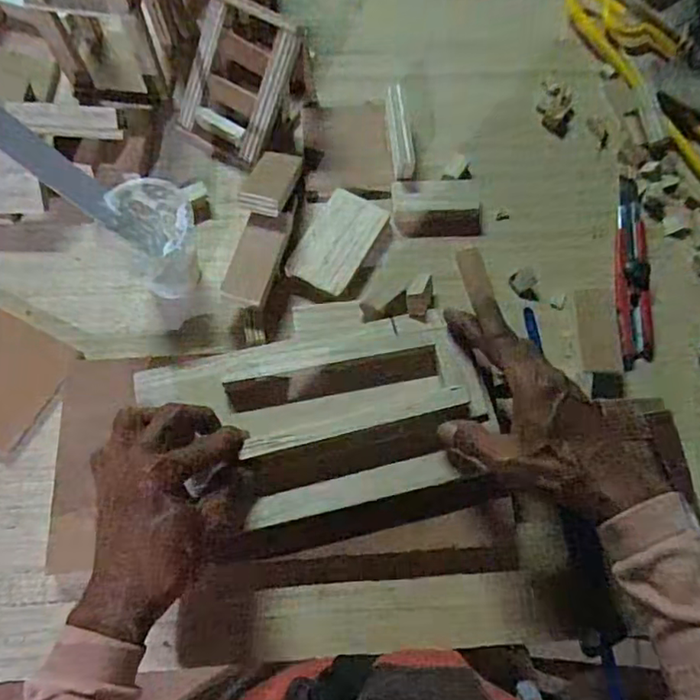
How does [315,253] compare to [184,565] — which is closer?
[184,565]

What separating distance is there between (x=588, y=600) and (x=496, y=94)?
469 mm

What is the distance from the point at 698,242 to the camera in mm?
538

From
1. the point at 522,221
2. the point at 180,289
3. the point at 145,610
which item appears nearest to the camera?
the point at 145,610

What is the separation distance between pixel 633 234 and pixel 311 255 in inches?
11.84

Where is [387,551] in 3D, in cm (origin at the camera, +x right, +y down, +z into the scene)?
(2.8, 15.2, 43.8)

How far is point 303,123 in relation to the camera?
0.57 metres

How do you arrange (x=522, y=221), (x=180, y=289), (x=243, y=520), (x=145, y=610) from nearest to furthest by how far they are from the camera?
(x=145, y=610), (x=243, y=520), (x=180, y=289), (x=522, y=221)

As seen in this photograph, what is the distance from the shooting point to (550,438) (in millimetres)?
364

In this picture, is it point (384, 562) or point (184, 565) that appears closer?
point (184, 565)

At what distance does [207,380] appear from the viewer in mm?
437

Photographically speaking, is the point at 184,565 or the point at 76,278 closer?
the point at 184,565

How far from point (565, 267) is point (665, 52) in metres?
0.29

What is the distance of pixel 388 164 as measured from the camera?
549mm

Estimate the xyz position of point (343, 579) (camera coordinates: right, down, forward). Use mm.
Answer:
(-5, 173, 438)

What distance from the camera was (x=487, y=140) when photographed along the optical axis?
0.57m

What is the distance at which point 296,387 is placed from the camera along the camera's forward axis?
44.5 cm

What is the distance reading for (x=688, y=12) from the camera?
63.0cm

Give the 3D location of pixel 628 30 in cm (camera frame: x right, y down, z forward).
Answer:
(29.7, -34.1, 62.1)

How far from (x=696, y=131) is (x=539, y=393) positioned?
0.40 m

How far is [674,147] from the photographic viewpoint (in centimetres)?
57.6

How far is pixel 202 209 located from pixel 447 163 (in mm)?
237

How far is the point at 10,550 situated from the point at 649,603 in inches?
17.36
